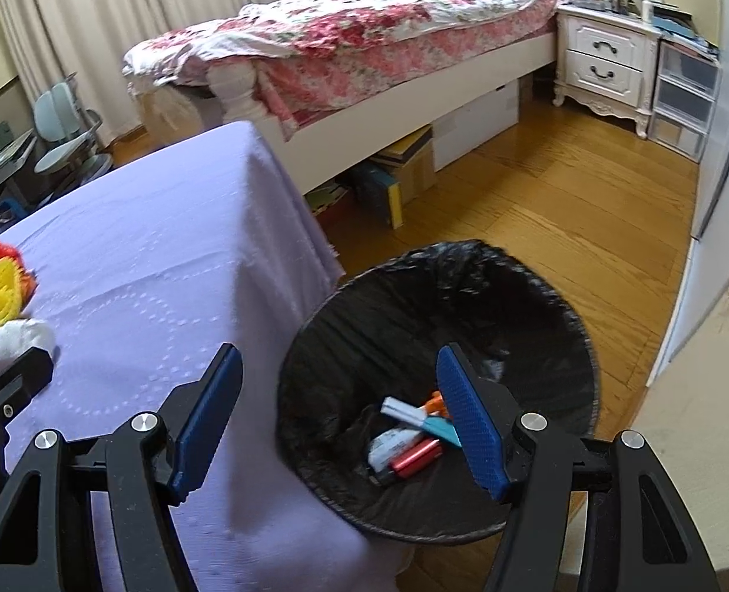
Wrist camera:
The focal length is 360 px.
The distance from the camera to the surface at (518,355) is 13.5 inches.
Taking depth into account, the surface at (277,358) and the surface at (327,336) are 2.9 inches apart.
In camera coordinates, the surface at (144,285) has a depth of 8.3 inches.
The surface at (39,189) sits 72.5 inches from the camera.
